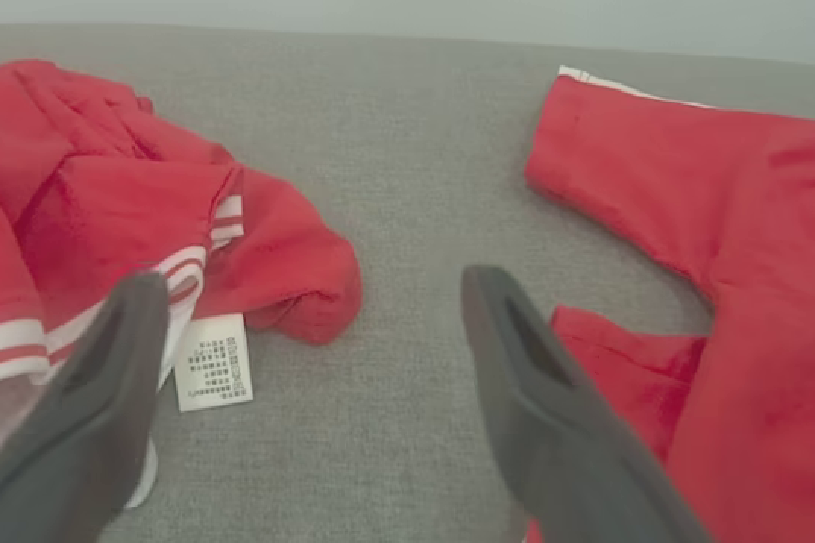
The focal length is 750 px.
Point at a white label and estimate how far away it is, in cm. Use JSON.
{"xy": [211, 361], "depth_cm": 26.0}
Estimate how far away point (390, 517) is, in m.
0.237
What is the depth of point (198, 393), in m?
0.258
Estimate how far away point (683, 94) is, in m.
0.457
